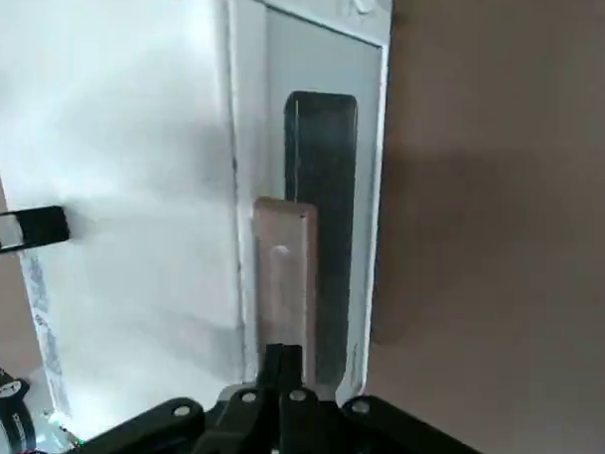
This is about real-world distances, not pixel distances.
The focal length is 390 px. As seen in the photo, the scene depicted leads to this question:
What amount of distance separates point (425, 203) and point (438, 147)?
0.147 ft

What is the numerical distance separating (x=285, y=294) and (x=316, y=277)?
0.054ft

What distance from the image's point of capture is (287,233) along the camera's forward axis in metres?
0.163

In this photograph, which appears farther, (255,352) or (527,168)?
(527,168)

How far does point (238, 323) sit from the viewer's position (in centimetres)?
18.4

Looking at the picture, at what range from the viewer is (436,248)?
1.025ft

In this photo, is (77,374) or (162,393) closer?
(162,393)

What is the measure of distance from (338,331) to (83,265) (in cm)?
17.9

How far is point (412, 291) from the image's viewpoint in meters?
0.333

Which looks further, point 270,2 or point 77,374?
point 77,374

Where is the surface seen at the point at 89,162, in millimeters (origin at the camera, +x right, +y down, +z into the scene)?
(-119, -36, 216)

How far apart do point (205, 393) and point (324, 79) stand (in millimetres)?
187

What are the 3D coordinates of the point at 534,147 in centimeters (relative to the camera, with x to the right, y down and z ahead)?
(15.8, -5.4, 25.8)

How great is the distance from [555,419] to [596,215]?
0.165 meters

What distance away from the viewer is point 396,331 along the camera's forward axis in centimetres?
35.0

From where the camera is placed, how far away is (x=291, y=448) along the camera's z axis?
80 millimetres

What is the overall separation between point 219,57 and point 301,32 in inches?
2.26

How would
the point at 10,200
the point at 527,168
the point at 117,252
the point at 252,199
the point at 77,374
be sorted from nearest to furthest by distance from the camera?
1. the point at 252,199
2. the point at 117,252
3. the point at 527,168
4. the point at 10,200
5. the point at 77,374

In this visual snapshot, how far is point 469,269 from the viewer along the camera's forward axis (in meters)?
0.302

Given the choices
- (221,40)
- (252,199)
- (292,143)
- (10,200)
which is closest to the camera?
(221,40)

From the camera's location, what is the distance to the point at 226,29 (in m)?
0.148

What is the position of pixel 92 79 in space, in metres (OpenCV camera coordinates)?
(-0.106, -0.074, 0.194)

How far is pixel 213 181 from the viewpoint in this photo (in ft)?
0.546
